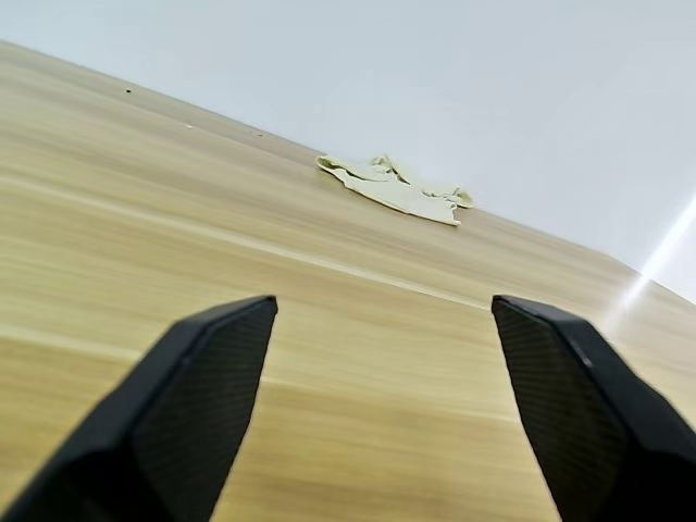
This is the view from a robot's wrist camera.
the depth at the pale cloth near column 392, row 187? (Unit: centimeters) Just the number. 52.0
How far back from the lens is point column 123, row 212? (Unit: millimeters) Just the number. 215
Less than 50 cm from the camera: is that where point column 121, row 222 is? Yes.
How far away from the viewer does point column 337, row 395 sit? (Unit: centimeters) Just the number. 14.6
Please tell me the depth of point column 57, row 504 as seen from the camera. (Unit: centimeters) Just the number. 4.1
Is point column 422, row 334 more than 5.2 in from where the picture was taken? Yes.
